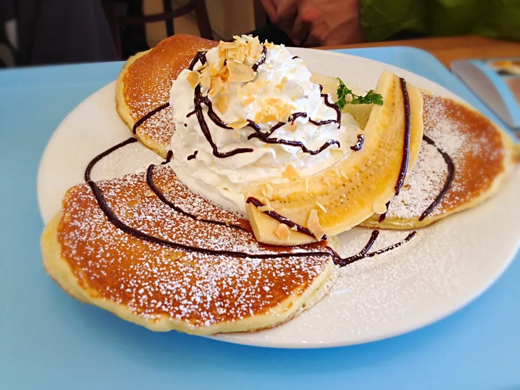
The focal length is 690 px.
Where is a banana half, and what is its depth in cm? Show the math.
Location: (345, 177)
Opposite edges: (266, 242), (422, 111)
Size in the image = sqrt((422 - 266)**2 + (242 - 111)**2) = 204 px
Actual size ~ 9.5 cm
Distance = focal length * actual size / size in the image = 690 * 9.5 / 204 = 32.1 cm
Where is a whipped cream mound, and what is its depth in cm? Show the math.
Location: (259, 106)
Opposite edges: (171, 141), (351, 116)
Size in the image = sqrt((351 - 171)**2 + (141 - 116)**2) = 182 px
Actual size ~ 8.6 cm
Distance = focal length * actual size / size in the image = 690 * 8.6 / 182 = 32.6 cm
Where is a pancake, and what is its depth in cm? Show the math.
Location: (177, 270)
Opposite edges: (45, 228), (325, 293)
Size in the image = sqrt((325 - 45)**2 + (293 - 228)**2) = 287 px
Actual size ~ 11.6 cm
Distance = focal length * actual size / size in the image = 690 * 11.6 / 287 = 27.9 cm
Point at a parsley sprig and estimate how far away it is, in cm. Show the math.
Location: (355, 97)
Opposite edges: (337, 93), (382, 101)
Size in the image = sqrt((382 - 337)**2 + (101 - 93)**2) = 46 px
Actual size ~ 2.4 cm
Distance = focal length * actual size / size in the image = 690 * 2.4 / 46 = 36.0 cm
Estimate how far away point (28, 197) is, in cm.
33.5
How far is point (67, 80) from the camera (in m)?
0.422
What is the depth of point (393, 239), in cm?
31.4
